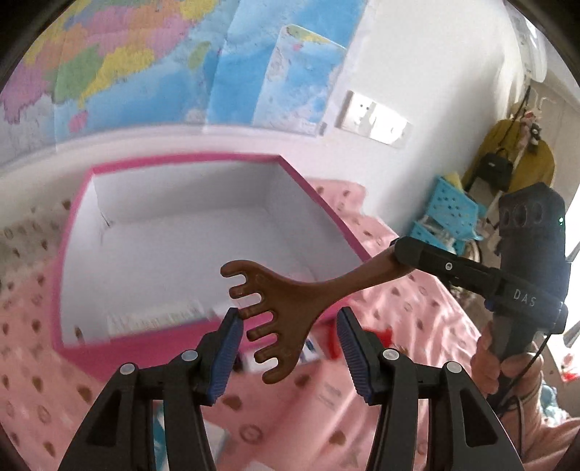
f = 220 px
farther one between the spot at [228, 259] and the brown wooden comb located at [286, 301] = spot at [228, 259]
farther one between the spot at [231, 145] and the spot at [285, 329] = spot at [231, 145]
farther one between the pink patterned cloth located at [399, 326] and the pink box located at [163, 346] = pink patterned cloth
